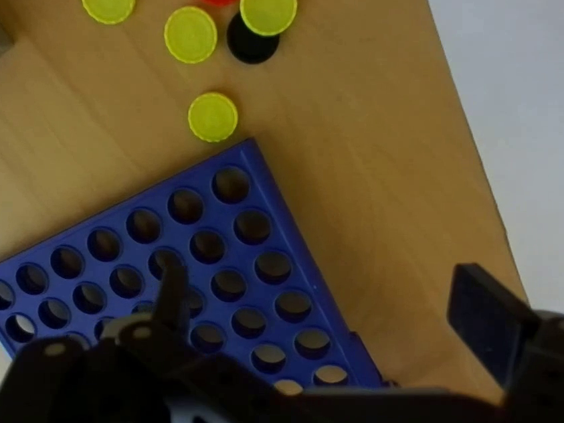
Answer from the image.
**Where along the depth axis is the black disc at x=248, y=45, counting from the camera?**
291 mm

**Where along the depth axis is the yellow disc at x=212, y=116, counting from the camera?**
313 mm

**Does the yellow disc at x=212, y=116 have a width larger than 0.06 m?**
nope

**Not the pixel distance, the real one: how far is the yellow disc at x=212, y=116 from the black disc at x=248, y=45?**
49 mm

